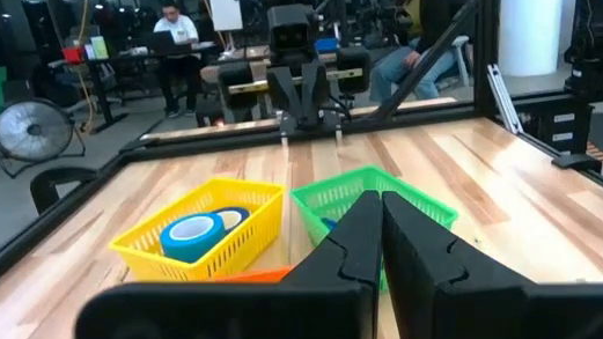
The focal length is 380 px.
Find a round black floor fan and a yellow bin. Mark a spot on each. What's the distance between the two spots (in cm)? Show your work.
Round black floor fan: at (32, 126), depth ≈ 314.4 cm
Yellow bin: at (225, 260), depth ≈ 34.5 cm
Offset across the image ≈ 256.5 cm
Depth offset = 314.4 - 34.5 = 279.9 cm
Total distance = sqrt(offset across the image^2 + depth offset^2) = sqrt(256.5^2 + 279.9^2) = 379.7 cm
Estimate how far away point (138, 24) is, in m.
3.935
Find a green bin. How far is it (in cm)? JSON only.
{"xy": [325, 197], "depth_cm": 43.7}
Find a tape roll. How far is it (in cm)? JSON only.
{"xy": [195, 234], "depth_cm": 36.3}
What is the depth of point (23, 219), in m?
2.385
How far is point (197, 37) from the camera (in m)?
3.562
